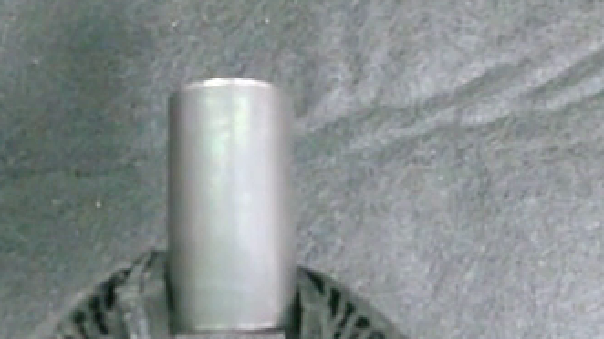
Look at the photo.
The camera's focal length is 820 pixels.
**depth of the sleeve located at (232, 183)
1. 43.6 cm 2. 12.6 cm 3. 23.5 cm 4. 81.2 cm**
2

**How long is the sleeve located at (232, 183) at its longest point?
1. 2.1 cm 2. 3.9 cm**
2

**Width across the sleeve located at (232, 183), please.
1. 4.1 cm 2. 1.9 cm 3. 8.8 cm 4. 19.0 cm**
2

